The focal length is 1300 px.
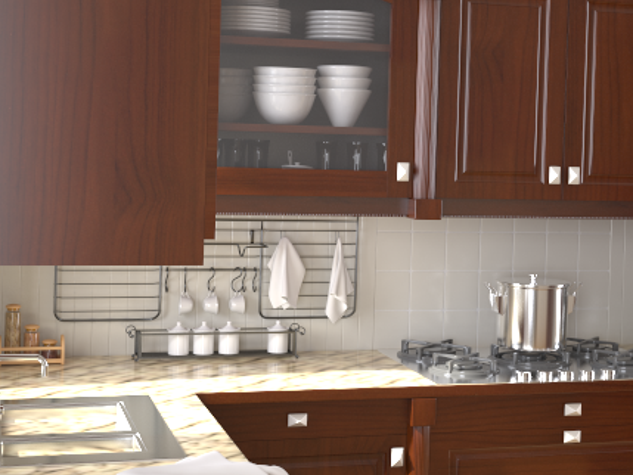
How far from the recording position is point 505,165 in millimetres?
3687

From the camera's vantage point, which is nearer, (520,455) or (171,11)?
(171,11)

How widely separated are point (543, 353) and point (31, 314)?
5.05ft

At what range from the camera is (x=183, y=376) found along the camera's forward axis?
3.58 m

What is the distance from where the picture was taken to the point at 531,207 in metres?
3.74

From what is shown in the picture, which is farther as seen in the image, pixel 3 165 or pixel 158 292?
pixel 158 292

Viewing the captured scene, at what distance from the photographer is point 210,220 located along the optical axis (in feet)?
6.99

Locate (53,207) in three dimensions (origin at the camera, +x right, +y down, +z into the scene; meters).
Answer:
(-0.41, -0.05, 2.07)

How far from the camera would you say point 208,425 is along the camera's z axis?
299cm

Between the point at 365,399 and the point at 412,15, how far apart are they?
1.06 m

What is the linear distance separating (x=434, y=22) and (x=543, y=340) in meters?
1.00

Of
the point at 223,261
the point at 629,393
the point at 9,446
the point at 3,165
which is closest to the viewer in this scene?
the point at 3,165

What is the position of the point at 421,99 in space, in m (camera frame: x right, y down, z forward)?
(0.29, -0.38, 3.59)

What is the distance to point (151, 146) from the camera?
6.88 ft

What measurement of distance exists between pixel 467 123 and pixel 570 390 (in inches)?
31.5

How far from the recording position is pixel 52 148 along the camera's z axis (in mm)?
2060

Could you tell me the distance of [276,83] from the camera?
3513 mm

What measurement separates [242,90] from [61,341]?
0.91 metres

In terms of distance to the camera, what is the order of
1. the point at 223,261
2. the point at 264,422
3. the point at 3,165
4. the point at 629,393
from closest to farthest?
the point at 3,165 → the point at 264,422 → the point at 629,393 → the point at 223,261

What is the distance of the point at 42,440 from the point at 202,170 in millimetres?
967

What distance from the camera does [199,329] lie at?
12.7 feet

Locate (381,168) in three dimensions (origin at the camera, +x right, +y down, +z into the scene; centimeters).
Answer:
(18, -19, 360)
